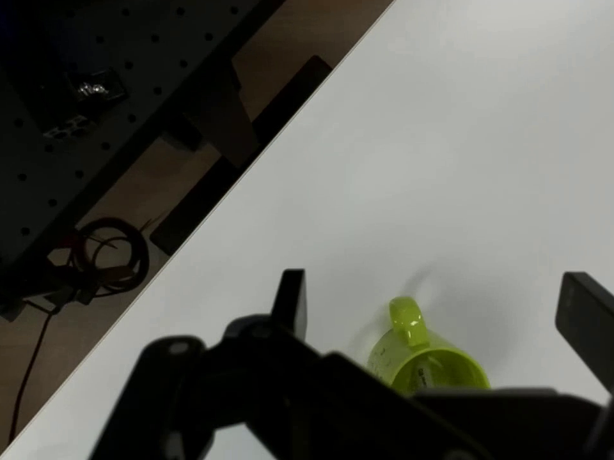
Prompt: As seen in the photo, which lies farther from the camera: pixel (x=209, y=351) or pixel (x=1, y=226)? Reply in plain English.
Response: Between pixel (x=209, y=351) and pixel (x=1, y=226), the greater distance from the camera belongs to pixel (x=1, y=226).

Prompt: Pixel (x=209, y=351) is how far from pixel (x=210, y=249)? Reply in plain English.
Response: The distance from pixel (x=210, y=249) to pixel (x=209, y=351) is 13.2 inches.

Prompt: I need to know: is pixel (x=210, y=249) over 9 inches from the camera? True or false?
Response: True

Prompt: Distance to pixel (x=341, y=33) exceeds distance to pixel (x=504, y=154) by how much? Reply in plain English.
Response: Along the optical axis, pixel (x=341, y=33) lies beyond pixel (x=504, y=154) by 33.9 inches.

